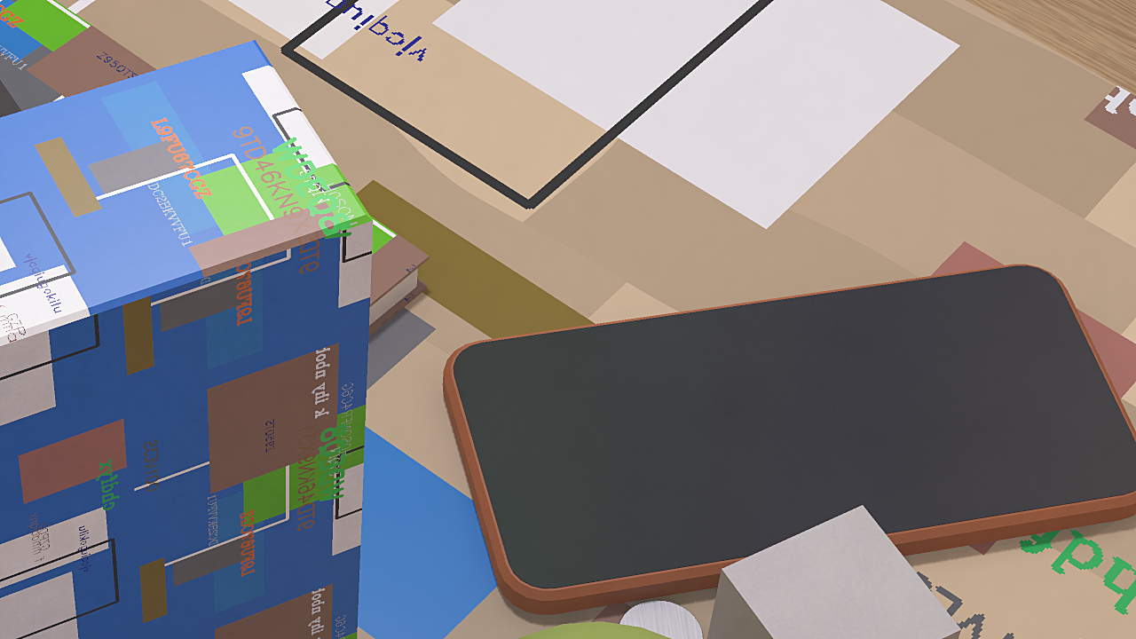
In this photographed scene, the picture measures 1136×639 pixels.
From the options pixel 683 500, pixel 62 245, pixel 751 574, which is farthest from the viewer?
pixel 683 500

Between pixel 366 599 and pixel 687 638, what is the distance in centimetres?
6.7

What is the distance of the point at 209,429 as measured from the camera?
407 mm

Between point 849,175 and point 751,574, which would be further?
point 849,175

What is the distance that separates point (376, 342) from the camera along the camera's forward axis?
24.40 inches

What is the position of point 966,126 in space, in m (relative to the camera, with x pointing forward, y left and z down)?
(0.680, -0.098, -0.047)

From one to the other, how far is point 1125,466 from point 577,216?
14.0cm

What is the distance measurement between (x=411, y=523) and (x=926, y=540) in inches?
4.31

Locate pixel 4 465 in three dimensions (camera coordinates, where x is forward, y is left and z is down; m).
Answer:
(0.389, 0.079, 0.021)

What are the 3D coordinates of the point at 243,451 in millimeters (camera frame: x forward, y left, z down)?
(415, 49, 20)

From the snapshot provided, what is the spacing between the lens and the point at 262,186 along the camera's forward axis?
39.2cm

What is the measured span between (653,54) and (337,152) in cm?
8.6

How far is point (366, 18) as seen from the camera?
2.256 feet

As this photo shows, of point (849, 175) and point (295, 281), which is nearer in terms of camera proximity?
point (295, 281)

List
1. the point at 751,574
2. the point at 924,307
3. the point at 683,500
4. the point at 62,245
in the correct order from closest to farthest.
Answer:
the point at 62,245
the point at 751,574
the point at 683,500
the point at 924,307

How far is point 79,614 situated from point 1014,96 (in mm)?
338

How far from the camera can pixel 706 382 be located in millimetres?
609

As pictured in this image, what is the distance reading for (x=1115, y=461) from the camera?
604 millimetres

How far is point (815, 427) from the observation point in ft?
1.979

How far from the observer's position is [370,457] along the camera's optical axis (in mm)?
598

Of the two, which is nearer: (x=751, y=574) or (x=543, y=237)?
(x=751, y=574)

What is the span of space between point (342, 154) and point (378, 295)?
0.182ft

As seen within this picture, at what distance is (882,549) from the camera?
0.551 meters
